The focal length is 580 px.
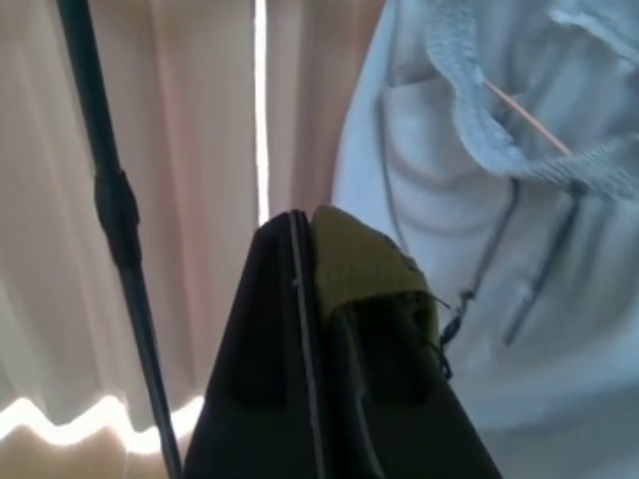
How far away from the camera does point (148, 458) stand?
3.697 ft

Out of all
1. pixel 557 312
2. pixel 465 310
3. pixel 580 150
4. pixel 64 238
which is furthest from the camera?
pixel 64 238

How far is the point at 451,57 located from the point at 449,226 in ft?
0.51

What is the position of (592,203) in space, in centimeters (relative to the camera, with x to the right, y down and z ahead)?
(17.7, -2.3, 39.2)

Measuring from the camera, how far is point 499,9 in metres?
0.41

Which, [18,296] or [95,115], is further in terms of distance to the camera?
[18,296]

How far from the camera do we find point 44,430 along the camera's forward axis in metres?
1.14

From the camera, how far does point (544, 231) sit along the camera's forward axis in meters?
0.44

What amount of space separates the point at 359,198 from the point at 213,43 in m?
0.25

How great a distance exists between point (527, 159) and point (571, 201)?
0.05 meters

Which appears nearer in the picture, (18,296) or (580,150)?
(580,150)

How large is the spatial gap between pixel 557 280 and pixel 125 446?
987mm

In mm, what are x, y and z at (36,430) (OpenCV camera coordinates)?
(-596, 402, 1138)

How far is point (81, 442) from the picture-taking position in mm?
1136

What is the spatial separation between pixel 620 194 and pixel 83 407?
1.09 metres

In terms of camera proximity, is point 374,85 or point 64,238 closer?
point 374,85

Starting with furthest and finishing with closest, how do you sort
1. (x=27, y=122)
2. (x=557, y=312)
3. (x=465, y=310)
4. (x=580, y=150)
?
(x=27, y=122) → (x=465, y=310) → (x=557, y=312) → (x=580, y=150)

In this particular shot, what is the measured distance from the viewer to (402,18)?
484 millimetres

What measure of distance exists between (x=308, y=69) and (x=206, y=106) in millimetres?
140

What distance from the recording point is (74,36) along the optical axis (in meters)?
0.36

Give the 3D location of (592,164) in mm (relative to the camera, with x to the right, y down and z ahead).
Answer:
(162, -45, 359)

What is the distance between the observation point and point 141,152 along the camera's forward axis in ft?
2.48

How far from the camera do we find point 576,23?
378 millimetres
